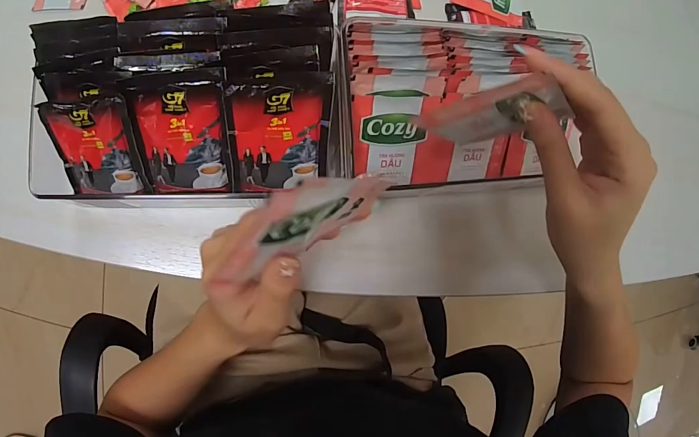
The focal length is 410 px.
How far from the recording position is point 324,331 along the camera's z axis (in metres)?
0.467

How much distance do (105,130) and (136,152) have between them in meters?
0.026

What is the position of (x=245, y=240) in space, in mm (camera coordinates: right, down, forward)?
(-38, 9, 148)

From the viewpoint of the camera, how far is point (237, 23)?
20.5cm

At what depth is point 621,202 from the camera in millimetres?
170

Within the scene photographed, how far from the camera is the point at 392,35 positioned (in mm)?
240

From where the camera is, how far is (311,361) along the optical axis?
429 mm

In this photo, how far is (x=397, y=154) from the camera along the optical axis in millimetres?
286

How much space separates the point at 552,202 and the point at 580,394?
0.217 m

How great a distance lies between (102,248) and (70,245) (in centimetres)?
3.1

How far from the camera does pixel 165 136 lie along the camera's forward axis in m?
0.236

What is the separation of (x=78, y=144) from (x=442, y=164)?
259mm

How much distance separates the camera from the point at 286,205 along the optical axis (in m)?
0.141

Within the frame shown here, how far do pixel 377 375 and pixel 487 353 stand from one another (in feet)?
0.660

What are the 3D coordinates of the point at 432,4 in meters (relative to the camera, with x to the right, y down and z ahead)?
(0.081, -0.189, 0.328)

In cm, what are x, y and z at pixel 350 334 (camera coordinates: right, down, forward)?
(0.4, 13.4, 46.0)

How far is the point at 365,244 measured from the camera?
30.2 centimetres
